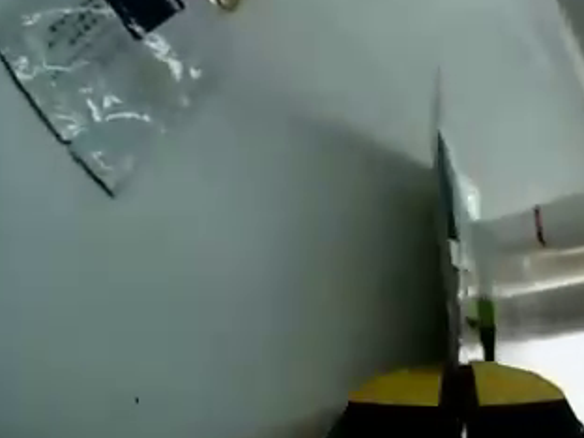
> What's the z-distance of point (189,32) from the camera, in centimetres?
~11.5 cm
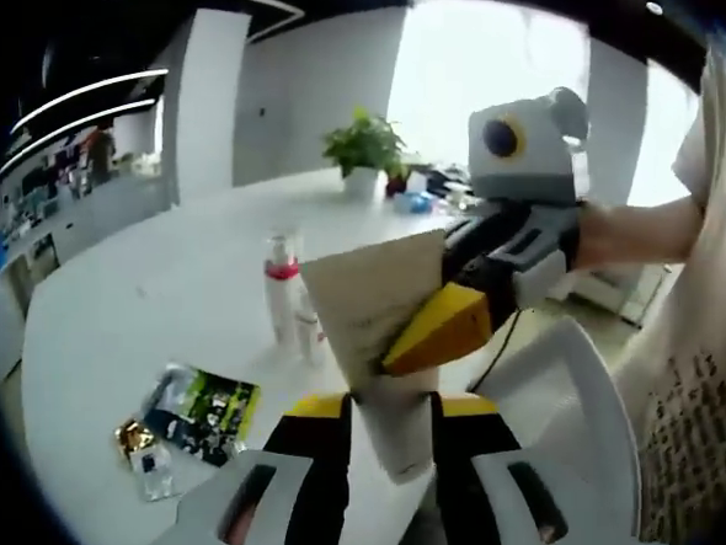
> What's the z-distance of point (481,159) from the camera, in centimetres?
~14.5 cm
